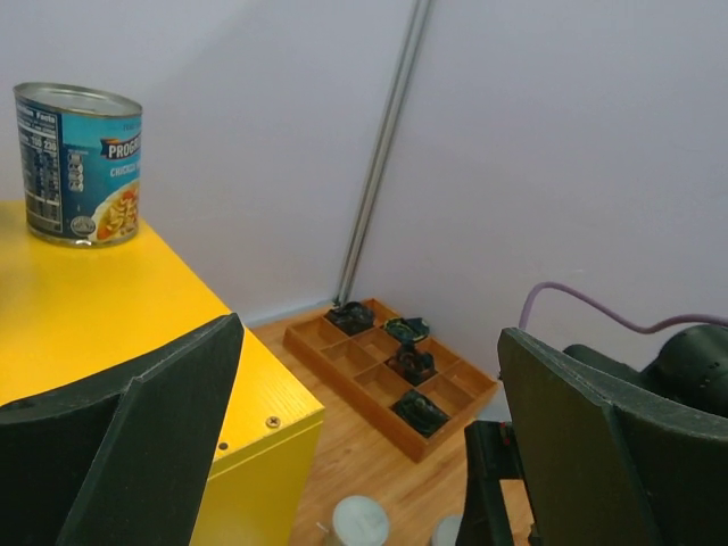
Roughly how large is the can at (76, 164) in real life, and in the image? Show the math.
True size ≈ 13.1 cm
Edges: (74, 245), (78, 87)
Size in pixels = √((78 - 74)² + (245 - 87)²) = 158 px
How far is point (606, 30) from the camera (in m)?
0.653
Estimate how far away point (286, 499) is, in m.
0.308
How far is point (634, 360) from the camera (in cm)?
72.1
